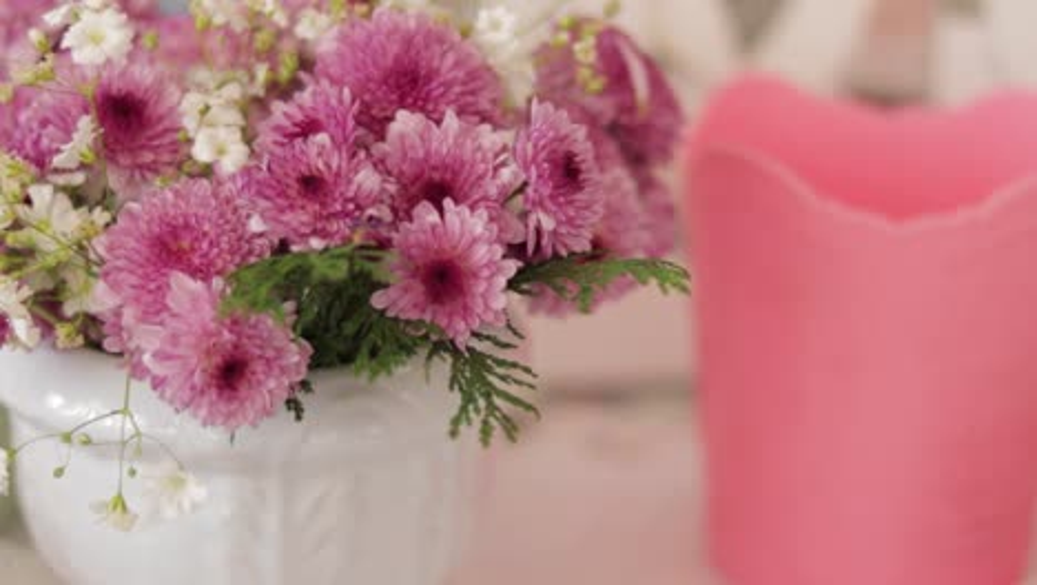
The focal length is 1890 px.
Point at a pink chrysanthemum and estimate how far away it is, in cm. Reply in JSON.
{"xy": [411, 69], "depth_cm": 64.5}
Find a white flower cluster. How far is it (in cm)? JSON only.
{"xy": [158, 499], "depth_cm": 62.5}
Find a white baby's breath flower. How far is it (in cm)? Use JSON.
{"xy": [98, 36], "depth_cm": 63.0}
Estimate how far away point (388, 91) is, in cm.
64.4
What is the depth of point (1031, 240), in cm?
77.3
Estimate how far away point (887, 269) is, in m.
0.777
